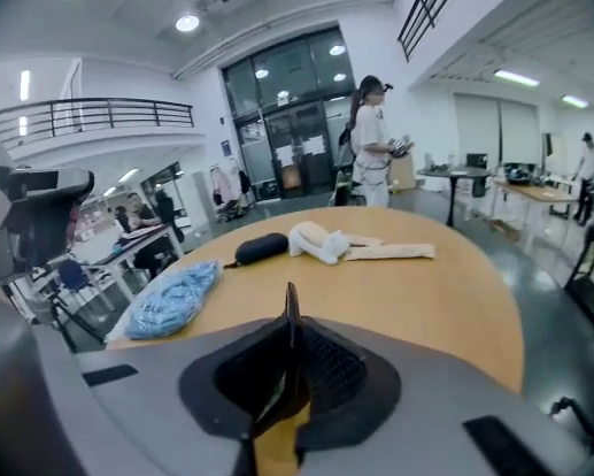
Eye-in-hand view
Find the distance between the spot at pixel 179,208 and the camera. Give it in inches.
186.4 inches.
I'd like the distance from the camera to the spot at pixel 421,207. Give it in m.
2.542 metres.
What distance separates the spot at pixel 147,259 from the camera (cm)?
190.4 centimetres.
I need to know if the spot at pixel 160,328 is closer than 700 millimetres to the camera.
Yes.
